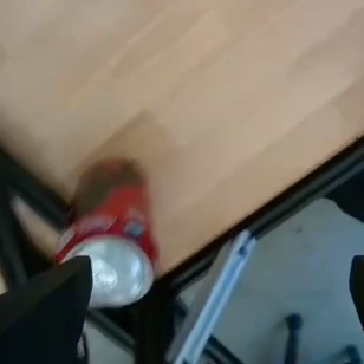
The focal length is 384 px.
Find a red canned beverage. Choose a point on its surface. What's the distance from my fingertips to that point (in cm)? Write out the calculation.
Where the fingertips would meet: at (217, 272), depth ~ 11.0 cm
Red canned beverage: at (109, 235), depth ~ 23.1 cm
Forward = object depth - fingertip depth = 23.1 - 11.0 = 12.1 cm
Right of the fingertips ~ -5.4 cm
Down from the fingertips ~ 0.0 cm
Distance = sqrt(forward**2 + right**2 + down**2) = sqrt(12.1**2 + (-5.4)**2 + 0.0**2) = 13.3 cm
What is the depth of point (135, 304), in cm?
37.2
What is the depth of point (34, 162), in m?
0.330
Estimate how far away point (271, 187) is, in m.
0.366
